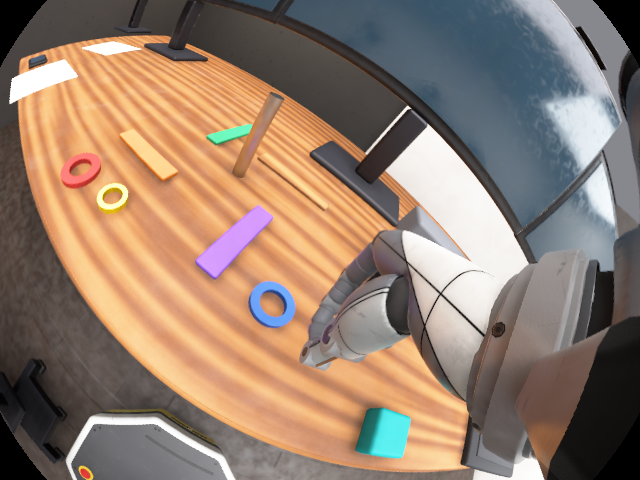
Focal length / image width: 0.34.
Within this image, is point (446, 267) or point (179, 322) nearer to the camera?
point (446, 267)

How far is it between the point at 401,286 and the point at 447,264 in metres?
0.020

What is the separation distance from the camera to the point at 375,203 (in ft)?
1.657

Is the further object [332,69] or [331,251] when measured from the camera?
[332,69]

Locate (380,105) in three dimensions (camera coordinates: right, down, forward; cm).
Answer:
(51.4, -114.3, 157.3)

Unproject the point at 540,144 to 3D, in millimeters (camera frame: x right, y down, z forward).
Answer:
(543, -235, 304)

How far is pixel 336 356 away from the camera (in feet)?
0.362

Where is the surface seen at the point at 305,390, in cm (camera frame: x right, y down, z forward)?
(-1.5, 15.5, 18.9)

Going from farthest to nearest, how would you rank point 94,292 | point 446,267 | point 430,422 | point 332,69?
1. point 332,69
2. point 430,422
3. point 94,292
4. point 446,267

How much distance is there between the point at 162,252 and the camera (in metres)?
0.187

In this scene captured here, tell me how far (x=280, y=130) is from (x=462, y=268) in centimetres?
54.7

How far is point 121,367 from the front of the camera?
1.571ft

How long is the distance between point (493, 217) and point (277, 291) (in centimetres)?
224.3

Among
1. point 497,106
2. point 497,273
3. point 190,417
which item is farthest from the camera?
point 497,273

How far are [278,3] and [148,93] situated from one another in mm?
433

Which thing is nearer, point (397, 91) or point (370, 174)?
point (397, 91)

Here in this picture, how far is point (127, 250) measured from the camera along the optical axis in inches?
6.38

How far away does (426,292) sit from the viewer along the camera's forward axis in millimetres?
66

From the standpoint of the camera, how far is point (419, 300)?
68 mm

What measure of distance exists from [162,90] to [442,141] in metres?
1.865

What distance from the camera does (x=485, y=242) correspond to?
180.9cm

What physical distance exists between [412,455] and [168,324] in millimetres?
351

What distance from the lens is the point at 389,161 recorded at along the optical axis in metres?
0.490
